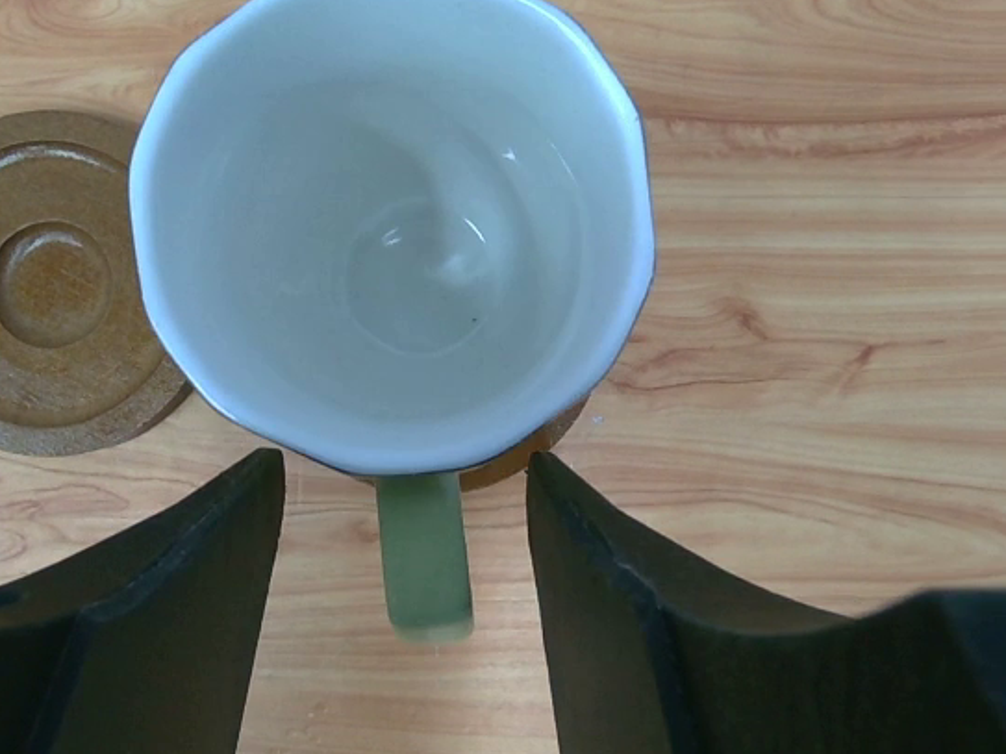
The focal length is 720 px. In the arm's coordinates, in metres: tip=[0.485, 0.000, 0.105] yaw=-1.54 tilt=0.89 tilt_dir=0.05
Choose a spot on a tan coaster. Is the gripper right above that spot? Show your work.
Tan coaster: at (21, 334)
Going straight down, the gripper lands at: (402, 470)
Gap right in the picture ≈ -0.129 m
Gap up in the picture ≈ 0.035 m
Picture right, in the arm's axes = (cos(yaw), sin(yaw)) = (cos(-1.54), sin(-1.54)) = (0.031, -1.000)
Picture up, in the arm's axes = (-sin(yaw), cos(yaw)) = (1.000, 0.031)
Move = gap right × picture right + gap up × picture up = -0.129 × (0.031, -1.000) + 0.035 × (1.000, 0.031) = (0.031, 0.130) m
Goal = tip + move = (0.485, 0.000) + (0.031, 0.130) = (0.516, 0.130) m
Distance to move = √(0.031² + 0.130²) = 0.134 m
Lined up (within 0.02 m)? 0.134 ≥ 0.02, so no
